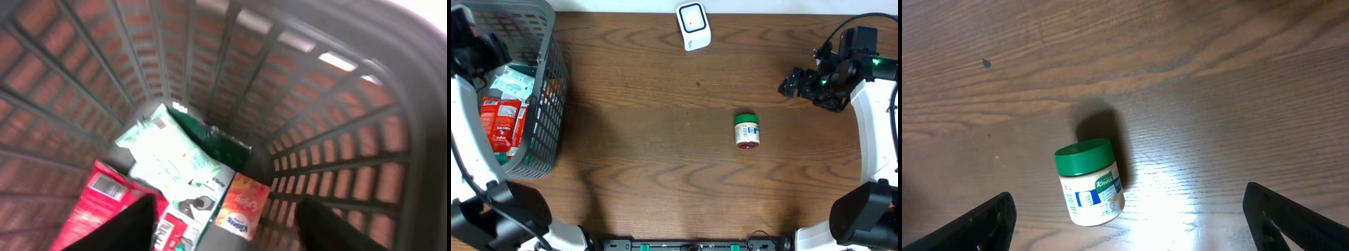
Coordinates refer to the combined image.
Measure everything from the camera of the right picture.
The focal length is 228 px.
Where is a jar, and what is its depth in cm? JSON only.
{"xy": [1090, 183], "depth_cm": 23.0}
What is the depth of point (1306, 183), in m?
0.233
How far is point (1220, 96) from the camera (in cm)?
24.0
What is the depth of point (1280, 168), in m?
0.237
